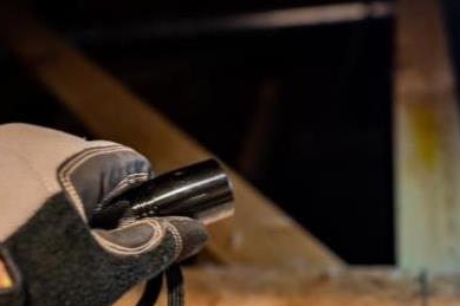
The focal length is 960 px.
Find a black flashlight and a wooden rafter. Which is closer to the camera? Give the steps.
Black flashlight: pixel (174, 196), depth ≈ 70.0 cm
Wooden rafter: pixel (429, 130), depth ≈ 118.6 cm
Comparison: 70.0 < 118.6
Closer to the camera: black flashlight
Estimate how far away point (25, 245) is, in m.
0.618
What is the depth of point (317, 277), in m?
1.031
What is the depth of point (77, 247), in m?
0.637
